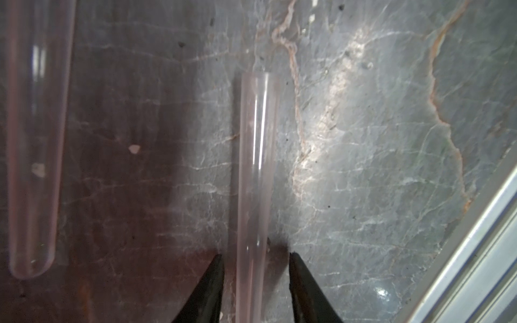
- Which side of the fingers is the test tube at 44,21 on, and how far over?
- 8.1 centimeters left
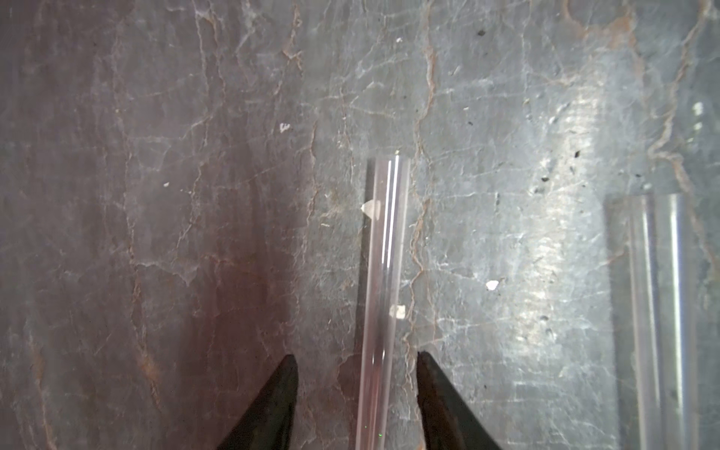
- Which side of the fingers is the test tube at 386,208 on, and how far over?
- 1.3 centimeters right
